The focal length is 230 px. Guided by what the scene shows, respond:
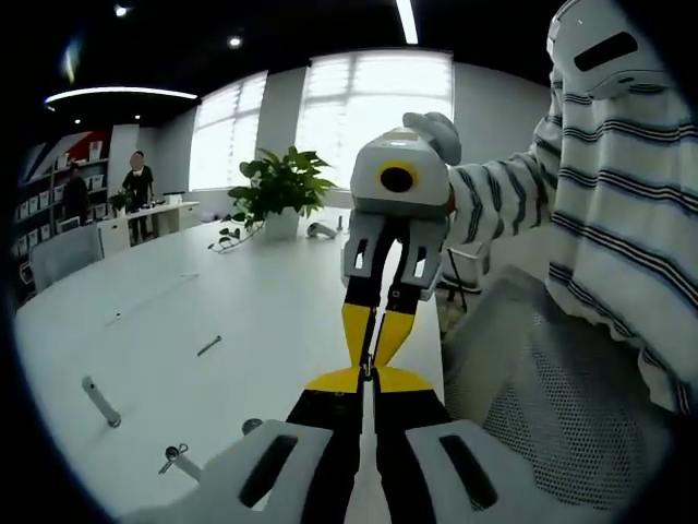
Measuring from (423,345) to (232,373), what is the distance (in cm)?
27.8

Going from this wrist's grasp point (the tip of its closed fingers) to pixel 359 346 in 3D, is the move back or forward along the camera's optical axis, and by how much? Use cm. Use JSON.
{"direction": "forward", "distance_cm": 3.3}

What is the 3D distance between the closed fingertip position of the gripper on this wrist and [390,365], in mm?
194

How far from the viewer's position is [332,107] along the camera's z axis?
215.5 cm

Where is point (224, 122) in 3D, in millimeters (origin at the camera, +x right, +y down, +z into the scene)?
(-2157, -2215, 2558)

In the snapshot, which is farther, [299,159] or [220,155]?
[220,155]

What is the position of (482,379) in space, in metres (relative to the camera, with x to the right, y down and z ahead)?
(0.145, 0.138, 0.234)

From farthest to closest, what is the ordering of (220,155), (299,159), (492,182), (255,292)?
(220,155), (299,159), (255,292), (492,182)

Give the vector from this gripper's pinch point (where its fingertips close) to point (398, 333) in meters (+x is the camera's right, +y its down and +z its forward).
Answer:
(0.019, -0.015, 0.032)

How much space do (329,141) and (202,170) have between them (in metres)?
2.36

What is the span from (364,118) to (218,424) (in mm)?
2645

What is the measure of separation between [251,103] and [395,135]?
3544 mm

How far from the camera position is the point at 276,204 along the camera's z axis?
743 mm

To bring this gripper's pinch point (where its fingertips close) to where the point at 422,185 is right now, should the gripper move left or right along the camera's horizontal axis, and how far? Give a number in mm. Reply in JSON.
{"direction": "right", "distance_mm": 37}

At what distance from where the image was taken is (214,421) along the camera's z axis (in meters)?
0.16

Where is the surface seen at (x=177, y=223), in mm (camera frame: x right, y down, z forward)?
(-2520, -589, 2322)

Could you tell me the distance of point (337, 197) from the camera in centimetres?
243.7

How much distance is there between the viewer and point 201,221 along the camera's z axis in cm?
283.8

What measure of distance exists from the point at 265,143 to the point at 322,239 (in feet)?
7.75

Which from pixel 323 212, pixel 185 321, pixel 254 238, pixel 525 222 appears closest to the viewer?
pixel 525 222

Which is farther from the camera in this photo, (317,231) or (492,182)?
(317,231)

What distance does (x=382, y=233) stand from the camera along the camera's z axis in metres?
0.18

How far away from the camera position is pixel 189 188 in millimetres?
3020

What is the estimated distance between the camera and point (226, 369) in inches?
9.41

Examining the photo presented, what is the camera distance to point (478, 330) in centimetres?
29.2

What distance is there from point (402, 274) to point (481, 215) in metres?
0.16

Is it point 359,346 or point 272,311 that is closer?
point 359,346
